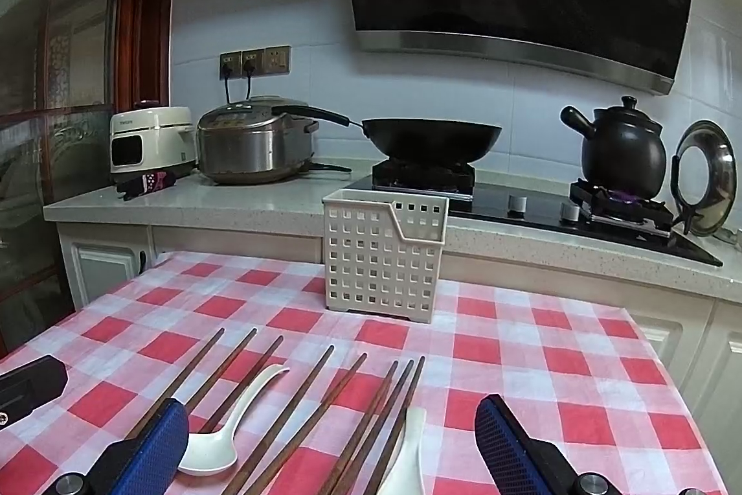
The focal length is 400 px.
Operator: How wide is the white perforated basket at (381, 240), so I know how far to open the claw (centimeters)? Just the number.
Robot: 14.4
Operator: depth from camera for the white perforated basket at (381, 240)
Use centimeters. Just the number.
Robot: 46.9
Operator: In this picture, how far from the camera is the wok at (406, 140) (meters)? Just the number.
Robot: 0.749
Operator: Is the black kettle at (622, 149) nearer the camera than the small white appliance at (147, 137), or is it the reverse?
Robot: black kettle
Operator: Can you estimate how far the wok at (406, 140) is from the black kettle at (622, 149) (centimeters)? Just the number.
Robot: 46.4
